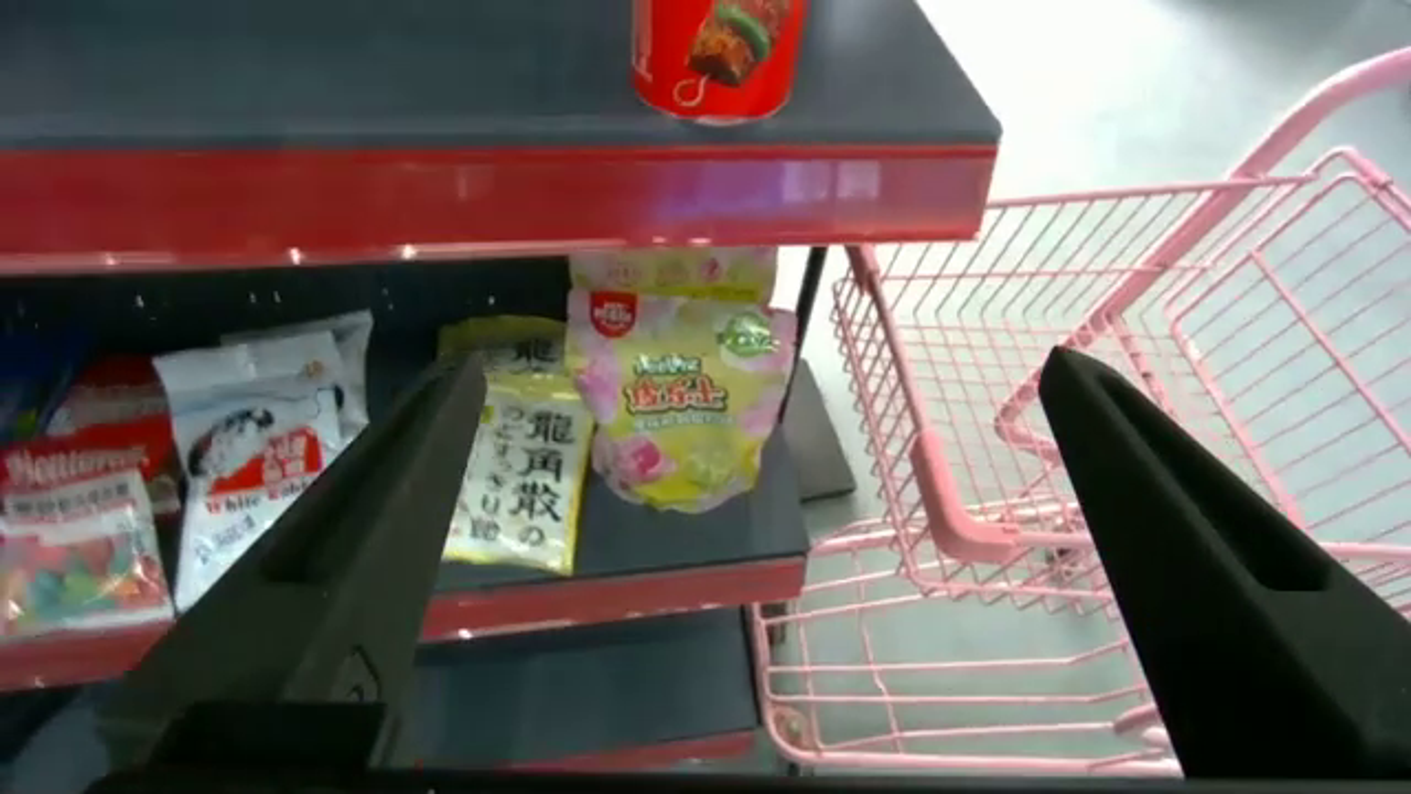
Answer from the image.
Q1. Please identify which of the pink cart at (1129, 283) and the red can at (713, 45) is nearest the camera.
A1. The red can.

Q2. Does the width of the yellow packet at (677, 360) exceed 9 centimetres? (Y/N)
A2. Y.

